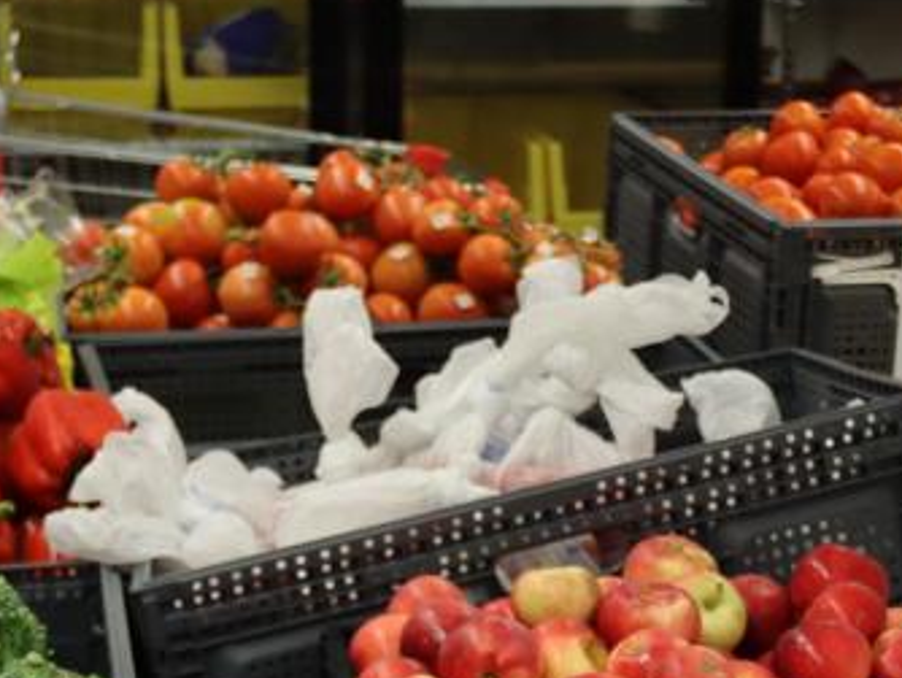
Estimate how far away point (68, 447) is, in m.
2.549
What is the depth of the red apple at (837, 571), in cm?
196.8
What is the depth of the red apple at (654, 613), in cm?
187.0
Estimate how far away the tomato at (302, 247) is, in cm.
327.1
